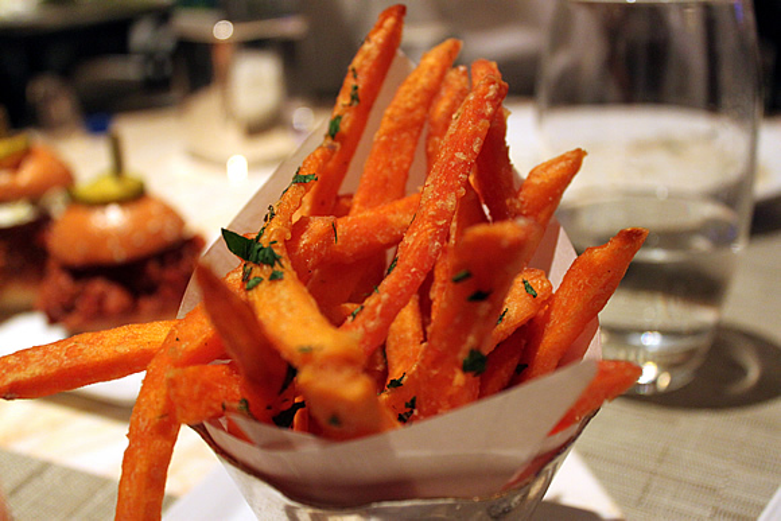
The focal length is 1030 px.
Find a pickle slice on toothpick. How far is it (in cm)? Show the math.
Location: (111, 182)
Edge pixels: (80, 202), (125, 171)
Span in pixels = √((125 - 80)² + (202 - 171)²) = 55 px
Actual span ≈ 2.6 cm
Distance from the camera = focal length · actual span / span in pixels = 1030 · 2.6 / 55 = 48.7 cm
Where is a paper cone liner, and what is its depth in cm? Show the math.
Location: (419, 446)
Edge pixels: (229, 224), (500, 490)
Span in pixels = √((500 - 229)² + (490 - 224)²) = 380 px
Actual span ≈ 8.9 cm
Distance from the camera = focal length · actual span / span in pixels = 1030 · 8.9 / 380 = 24.1 cm
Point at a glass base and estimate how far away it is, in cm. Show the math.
Location: (657, 357)
Edge pixels: (602, 350), (702, 362)
Span in pixels = √((702 - 602)² + (362 - 350)²) = 101 px
Actual span ≈ 4.0 cm
Distance from the camera = focal length · actual span / span in pixels = 1030 · 4.0 / 101 = 40.8 cm
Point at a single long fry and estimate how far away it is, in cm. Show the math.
Location: (431, 214)
Edge pixels: (366, 352), (496, 80)
Span in pixels = √((496 - 366)² + (352 - 80)²) = 301 px
Actual span ≈ 7.6 cm
Distance from the camera = focal length · actual span / span in pixels = 1030 · 7.6 / 301 = 26.0 cm
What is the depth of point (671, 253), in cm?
41.5
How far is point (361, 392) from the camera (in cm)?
22.2
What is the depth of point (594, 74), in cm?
46.7
